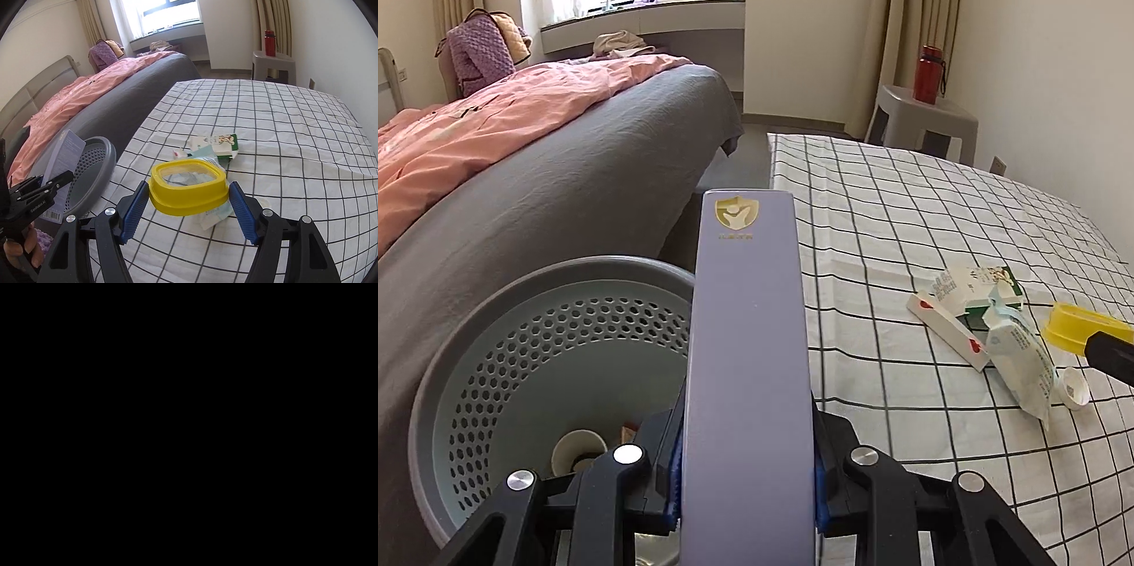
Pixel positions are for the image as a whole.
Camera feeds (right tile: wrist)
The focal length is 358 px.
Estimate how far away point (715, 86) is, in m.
0.915
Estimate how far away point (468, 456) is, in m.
0.206
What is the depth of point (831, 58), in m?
1.506
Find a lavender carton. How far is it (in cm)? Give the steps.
Position in the image: (747, 375)
Edge pixels: (683, 427), (812, 427)
Apparent span = 812 - 683 = 129 px
Actual span ≈ 3.1 cm
Distance from the camera = focal length * actual span / apparent span = 358 * 3.1 / 129 = 8.6 cm
